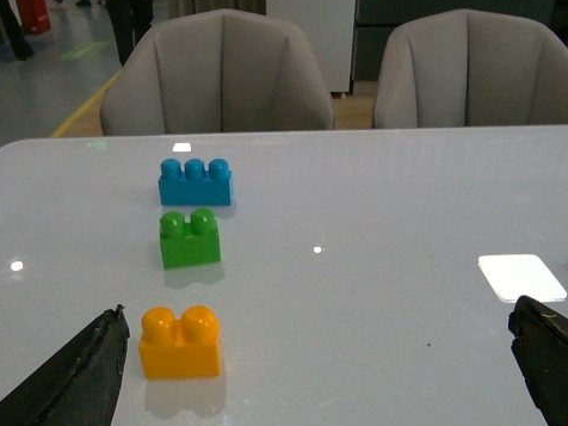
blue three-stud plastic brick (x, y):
(197, 180)
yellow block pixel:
(180, 341)
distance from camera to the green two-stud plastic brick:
50.7 cm
